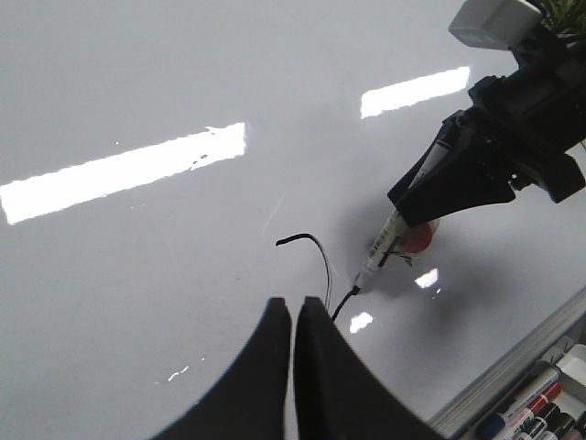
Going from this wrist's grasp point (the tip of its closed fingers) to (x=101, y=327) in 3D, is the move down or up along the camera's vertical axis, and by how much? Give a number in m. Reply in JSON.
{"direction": "down", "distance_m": 0.039}

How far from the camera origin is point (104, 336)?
260 millimetres

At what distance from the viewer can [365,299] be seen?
34.3cm

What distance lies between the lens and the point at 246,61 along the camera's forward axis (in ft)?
1.27

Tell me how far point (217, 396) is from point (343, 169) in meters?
0.33

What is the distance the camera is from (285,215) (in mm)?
343

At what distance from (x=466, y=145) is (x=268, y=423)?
0.26m

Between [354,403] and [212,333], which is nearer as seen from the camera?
[354,403]

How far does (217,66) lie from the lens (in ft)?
1.21

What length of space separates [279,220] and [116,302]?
4.95 inches

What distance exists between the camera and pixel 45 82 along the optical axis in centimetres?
30.1

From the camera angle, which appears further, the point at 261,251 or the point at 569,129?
the point at 261,251

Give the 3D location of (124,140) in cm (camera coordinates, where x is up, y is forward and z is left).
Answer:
(4.2, 31.0, 11.6)

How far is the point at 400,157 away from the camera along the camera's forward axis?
16.61 inches

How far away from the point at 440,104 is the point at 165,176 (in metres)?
0.31

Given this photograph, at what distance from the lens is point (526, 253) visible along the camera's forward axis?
0.45 meters

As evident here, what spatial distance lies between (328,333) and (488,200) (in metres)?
0.24

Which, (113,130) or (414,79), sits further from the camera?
(414,79)

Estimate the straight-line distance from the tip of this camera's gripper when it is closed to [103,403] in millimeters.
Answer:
185

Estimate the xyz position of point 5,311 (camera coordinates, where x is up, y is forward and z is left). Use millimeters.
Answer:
(-59, 244, 155)

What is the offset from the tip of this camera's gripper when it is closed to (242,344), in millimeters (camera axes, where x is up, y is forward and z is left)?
(-59, 176, 33)

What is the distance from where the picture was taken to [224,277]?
30.4 centimetres

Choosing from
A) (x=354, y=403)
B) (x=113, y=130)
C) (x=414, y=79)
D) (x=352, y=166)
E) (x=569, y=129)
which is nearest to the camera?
(x=354, y=403)

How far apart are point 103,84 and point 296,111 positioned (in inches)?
6.01

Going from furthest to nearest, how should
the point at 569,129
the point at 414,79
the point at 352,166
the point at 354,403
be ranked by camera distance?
the point at 414,79, the point at 352,166, the point at 569,129, the point at 354,403

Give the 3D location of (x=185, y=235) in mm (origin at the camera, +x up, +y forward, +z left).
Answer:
(-22, 303, 72)

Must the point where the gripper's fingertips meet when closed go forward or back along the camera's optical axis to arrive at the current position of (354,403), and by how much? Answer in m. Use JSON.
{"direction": "back", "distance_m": 0.047}
